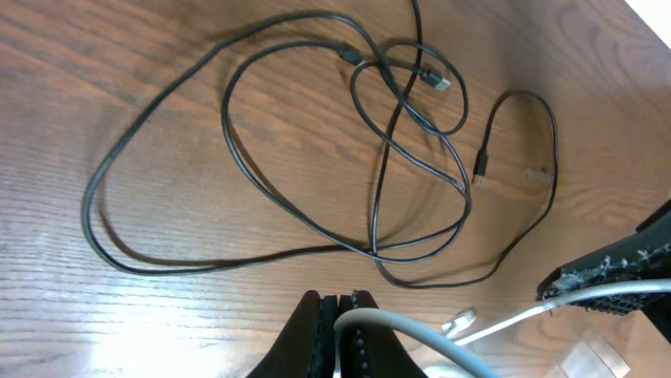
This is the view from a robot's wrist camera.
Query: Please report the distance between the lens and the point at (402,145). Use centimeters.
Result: About 36.4 cm
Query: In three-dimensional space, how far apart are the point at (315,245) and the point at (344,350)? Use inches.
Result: About 10.1 in
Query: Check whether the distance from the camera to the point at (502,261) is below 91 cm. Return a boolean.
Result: True
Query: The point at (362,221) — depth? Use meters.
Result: About 0.353 m
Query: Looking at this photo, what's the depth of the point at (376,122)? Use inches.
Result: About 13.5 in
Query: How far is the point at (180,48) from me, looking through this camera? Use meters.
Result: About 0.248 m
